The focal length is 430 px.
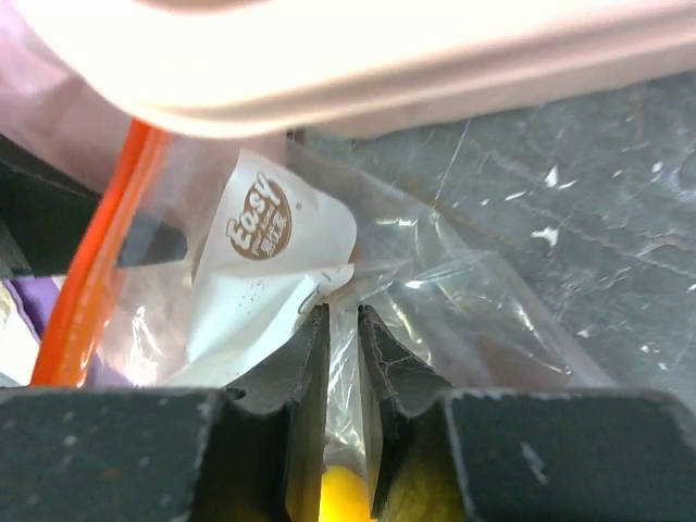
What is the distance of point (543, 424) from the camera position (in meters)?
0.03

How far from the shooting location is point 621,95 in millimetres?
177

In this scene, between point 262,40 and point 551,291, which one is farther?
point 551,291

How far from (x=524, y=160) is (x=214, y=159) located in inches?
5.31

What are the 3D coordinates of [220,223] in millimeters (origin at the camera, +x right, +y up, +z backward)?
(-43, 13, -144)

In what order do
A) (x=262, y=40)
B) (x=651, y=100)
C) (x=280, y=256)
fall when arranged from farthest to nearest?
(x=651, y=100)
(x=280, y=256)
(x=262, y=40)

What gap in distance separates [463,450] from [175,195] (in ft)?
0.59

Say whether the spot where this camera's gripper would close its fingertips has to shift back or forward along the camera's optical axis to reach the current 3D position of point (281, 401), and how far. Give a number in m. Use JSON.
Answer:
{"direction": "back", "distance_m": 0.081}

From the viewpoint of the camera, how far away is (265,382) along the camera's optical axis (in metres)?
0.08

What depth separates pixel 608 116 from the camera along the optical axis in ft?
0.58

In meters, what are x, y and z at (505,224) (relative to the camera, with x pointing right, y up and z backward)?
(0.070, 0.017, -0.187)

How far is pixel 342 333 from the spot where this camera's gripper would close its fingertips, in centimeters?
5.2

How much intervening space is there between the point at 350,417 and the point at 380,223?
3.63 inches

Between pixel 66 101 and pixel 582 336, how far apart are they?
0.789 feet

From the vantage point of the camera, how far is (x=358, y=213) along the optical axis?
0.20 metres

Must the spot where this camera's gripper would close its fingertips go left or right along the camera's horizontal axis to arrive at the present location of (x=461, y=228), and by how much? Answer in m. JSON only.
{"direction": "right", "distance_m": 0.053}

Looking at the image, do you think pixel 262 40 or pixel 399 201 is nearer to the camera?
pixel 262 40

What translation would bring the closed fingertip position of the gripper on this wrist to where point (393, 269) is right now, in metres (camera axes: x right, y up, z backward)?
(0.023, 0.014, -0.046)

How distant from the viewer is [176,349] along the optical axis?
0.20 meters

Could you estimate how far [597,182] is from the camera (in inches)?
7.12

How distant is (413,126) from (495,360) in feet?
0.37

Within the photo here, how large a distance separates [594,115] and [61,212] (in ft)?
0.71

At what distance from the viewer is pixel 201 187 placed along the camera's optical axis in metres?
0.18

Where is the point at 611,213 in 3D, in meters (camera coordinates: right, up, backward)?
(0.114, 0.021, -0.181)

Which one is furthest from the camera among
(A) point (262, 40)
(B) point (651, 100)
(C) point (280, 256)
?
(B) point (651, 100)

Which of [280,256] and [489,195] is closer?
[280,256]

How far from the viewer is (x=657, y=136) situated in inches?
6.94
